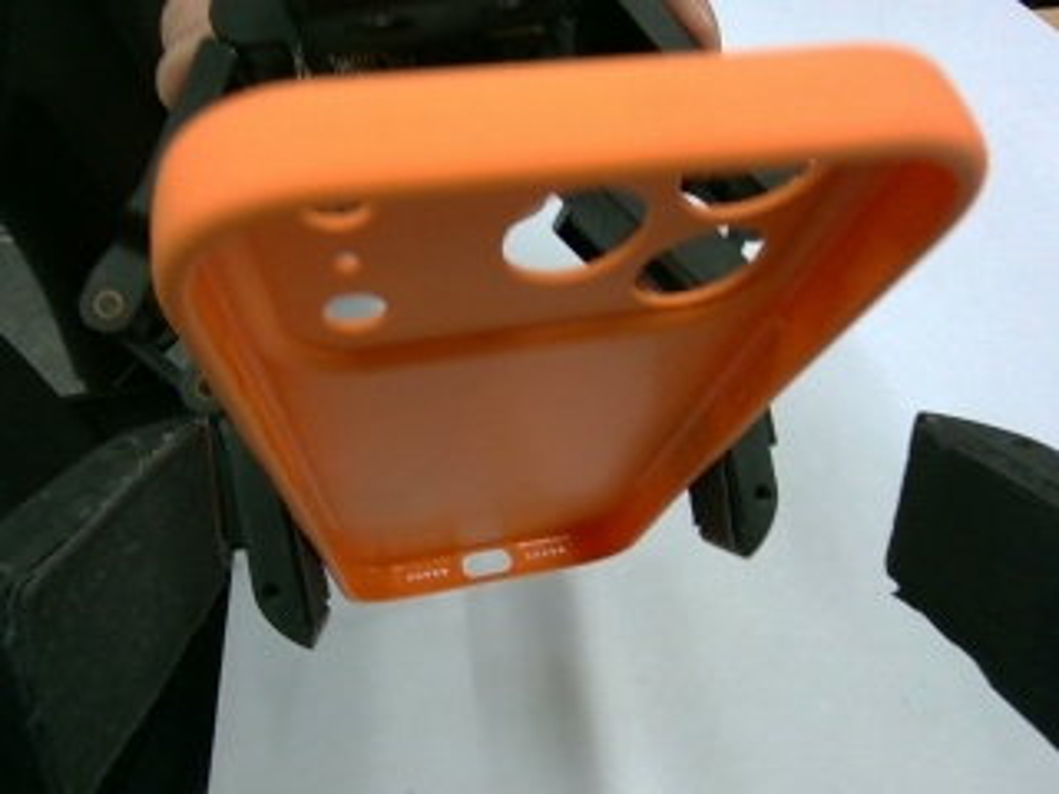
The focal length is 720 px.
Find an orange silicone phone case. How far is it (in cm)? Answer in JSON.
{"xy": [481, 405], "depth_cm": 10.4}
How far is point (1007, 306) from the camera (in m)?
0.309
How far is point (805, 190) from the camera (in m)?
0.074
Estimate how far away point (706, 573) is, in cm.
23.2
